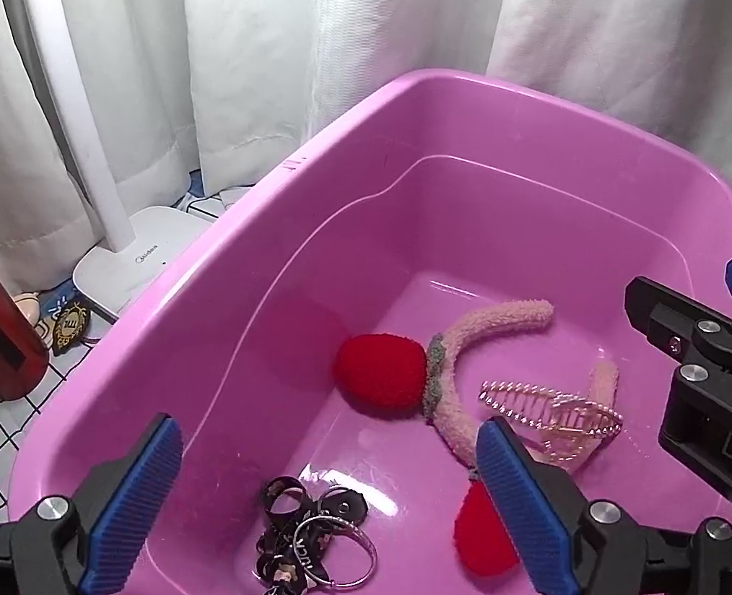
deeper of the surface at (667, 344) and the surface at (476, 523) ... surface at (476, 523)
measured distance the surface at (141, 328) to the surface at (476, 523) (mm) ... 213
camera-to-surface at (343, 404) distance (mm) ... 313
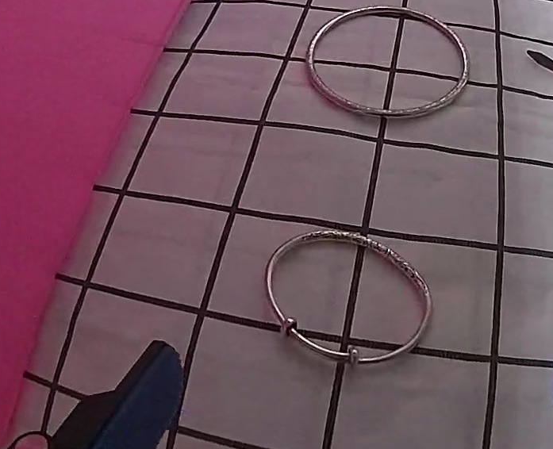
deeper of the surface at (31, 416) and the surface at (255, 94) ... surface at (255, 94)
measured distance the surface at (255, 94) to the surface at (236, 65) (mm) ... 21
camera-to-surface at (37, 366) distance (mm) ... 156
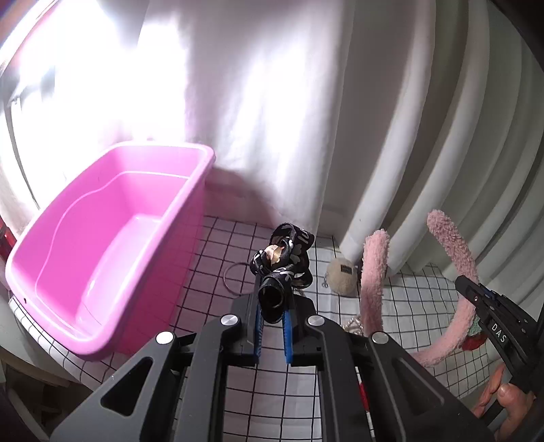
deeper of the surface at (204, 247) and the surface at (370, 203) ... surface at (204, 247)
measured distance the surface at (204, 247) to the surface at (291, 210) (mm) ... 191
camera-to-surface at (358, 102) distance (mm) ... 271
